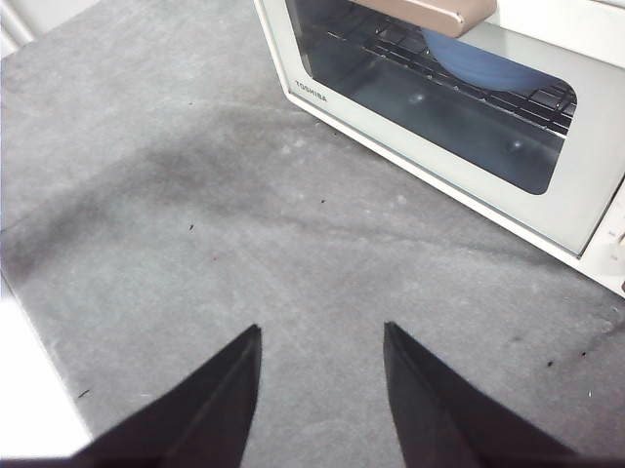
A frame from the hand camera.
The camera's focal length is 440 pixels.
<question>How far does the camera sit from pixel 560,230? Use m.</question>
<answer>0.280</answer>
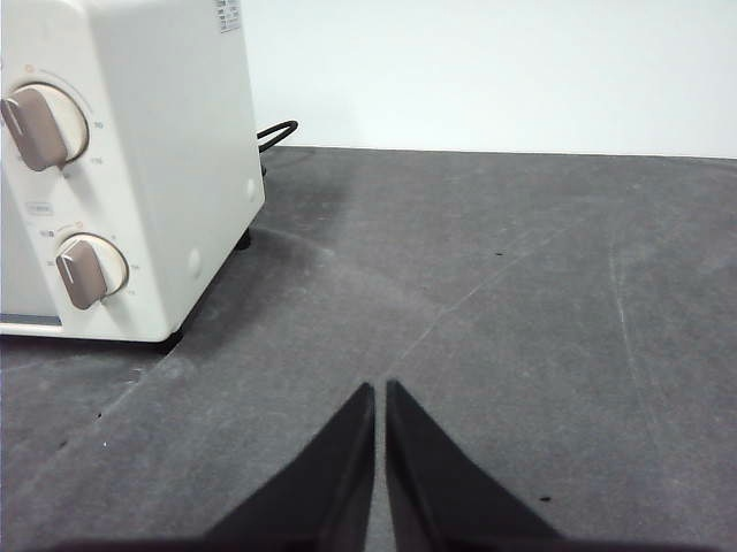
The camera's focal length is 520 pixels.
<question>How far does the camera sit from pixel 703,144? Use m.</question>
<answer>0.665</answer>
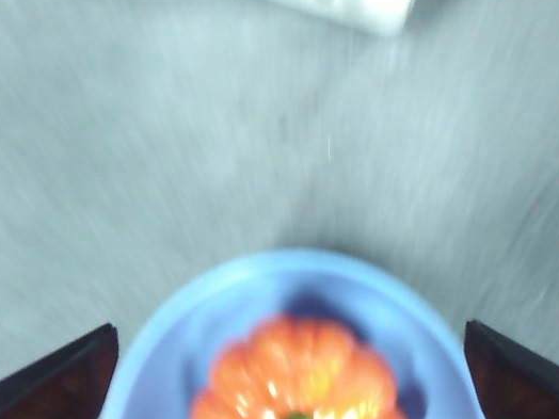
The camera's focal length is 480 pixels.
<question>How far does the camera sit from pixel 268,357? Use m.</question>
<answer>0.168</answer>
